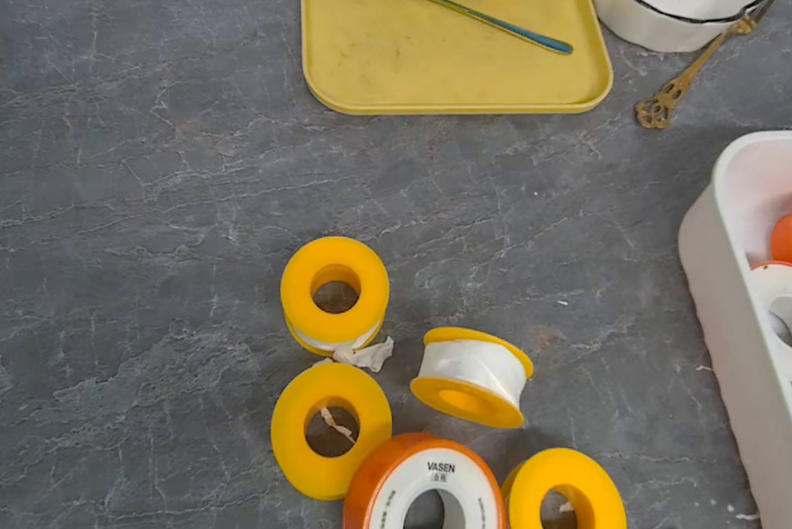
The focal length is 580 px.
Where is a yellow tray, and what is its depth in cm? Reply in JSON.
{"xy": [394, 55], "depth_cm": 41.4}
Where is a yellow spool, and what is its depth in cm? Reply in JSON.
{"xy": [566, 472], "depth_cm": 28.5}
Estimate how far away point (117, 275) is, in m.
0.324
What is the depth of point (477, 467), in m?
0.269
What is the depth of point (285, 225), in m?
0.349
